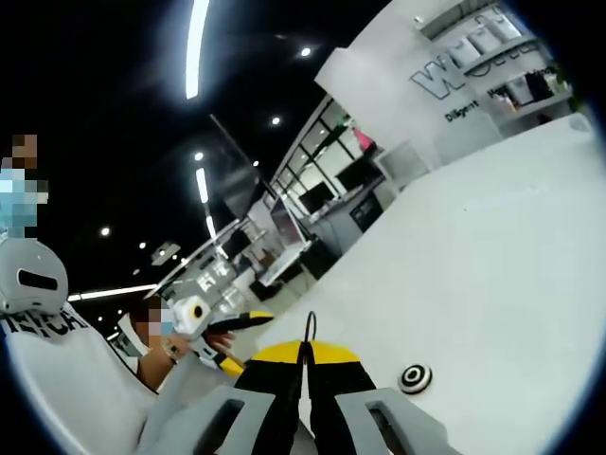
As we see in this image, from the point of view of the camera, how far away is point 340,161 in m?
3.660

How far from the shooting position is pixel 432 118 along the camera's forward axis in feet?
5.469

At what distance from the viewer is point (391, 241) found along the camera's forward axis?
1.950 feet

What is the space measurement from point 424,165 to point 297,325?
1783 mm

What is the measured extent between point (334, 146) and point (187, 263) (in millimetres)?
4597

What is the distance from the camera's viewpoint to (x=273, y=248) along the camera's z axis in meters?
4.541

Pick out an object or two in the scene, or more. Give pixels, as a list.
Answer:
- ring (310, 327)

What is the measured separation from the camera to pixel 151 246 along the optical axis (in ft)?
11.501

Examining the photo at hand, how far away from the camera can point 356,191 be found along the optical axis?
2521 millimetres

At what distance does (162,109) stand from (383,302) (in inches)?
101.63

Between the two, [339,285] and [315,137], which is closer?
[339,285]

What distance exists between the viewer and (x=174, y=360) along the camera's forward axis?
0.966ft

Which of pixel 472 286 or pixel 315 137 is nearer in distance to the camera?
pixel 472 286

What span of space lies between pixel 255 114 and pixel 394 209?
294.8 cm

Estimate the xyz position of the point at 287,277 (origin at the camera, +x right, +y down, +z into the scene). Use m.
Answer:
(-0.356, 0.682, 3.905)

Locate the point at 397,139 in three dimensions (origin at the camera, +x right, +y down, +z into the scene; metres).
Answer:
(1.147, -1.286, 2.075)

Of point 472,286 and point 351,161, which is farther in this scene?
point 351,161

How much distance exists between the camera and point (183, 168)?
2.568 meters
